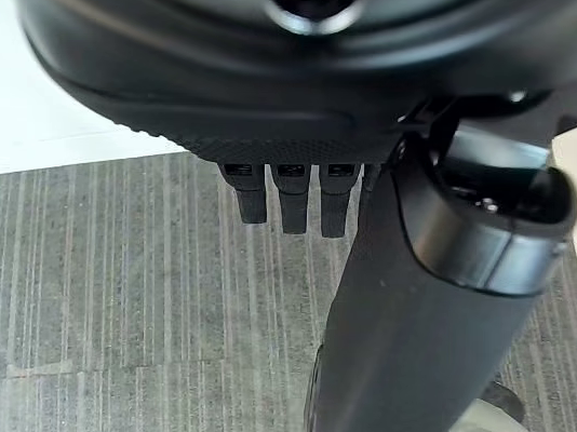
(1) Does the point at <199, 253> fall at a range of less than 100 centimeters from the camera?
Solution: Yes.
(2) Does the point at <72, 191> fall at a range of less than 150 centimeters from the camera?
Solution: Yes.
(3) Does the point at <43, 391> fall at a range of less than 45 centimeters from the camera?
Solution: No.
(4) Does the point at <183, 403> fall at a range of less than 40 centimeters from the camera?
Solution: No.
(5) Does the point at <168, 413> fall at a range of less than 100 centimeters from the camera?
Solution: Yes.
(6) Does the point at <289, 145> fall at a range of less than 5 centimeters from the camera?
Solution: No.
(7) Find the distance between the point at <162, 227> and the camera.
Solution: 63.8 centimeters.
(8) Now find how far the point at <183, 403> is from the point at <162, 227>.
Solution: 30.9 centimeters.
